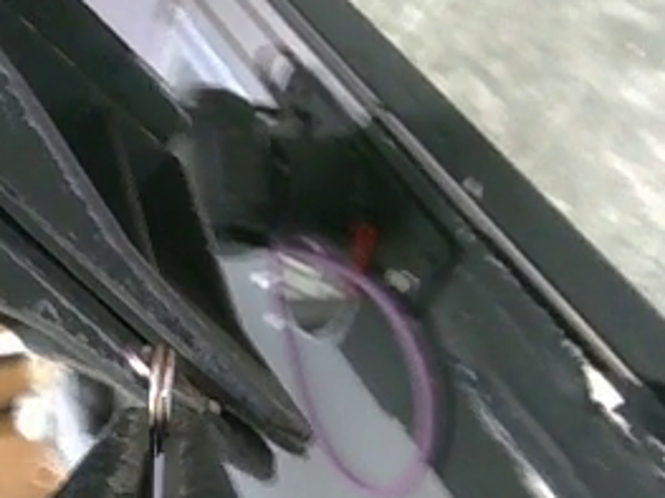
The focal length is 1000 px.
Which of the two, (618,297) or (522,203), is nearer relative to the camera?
(618,297)

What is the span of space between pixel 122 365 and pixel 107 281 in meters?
0.01

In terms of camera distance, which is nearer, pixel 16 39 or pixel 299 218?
pixel 16 39

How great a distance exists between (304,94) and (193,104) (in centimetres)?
14.6

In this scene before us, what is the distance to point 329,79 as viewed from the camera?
654mm

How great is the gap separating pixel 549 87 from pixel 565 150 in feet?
0.11

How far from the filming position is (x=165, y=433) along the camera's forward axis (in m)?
0.13

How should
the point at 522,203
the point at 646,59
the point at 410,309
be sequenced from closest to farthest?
the point at 646,59, the point at 522,203, the point at 410,309

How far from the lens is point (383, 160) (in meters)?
0.60

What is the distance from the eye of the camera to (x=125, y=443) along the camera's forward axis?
0.12m

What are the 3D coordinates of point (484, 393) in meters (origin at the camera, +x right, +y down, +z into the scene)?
(0.079, 0.076, 0.535)

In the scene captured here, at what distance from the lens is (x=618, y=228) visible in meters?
0.48

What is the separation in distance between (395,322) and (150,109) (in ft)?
1.26

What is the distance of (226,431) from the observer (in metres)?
0.15

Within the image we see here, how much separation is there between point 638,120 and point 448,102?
0.422ft

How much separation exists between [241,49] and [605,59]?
12.93 inches

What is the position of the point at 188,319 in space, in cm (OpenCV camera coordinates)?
(-2.3, 1.1, 15.6)

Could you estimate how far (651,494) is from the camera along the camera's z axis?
454mm

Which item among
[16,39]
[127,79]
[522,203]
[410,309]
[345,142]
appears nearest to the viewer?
[16,39]

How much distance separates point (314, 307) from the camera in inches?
25.82

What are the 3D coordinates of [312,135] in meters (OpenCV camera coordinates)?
(-0.014, -0.072, 0.646)

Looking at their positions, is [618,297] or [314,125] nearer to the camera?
[618,297]

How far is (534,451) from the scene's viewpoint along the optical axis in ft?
1.66
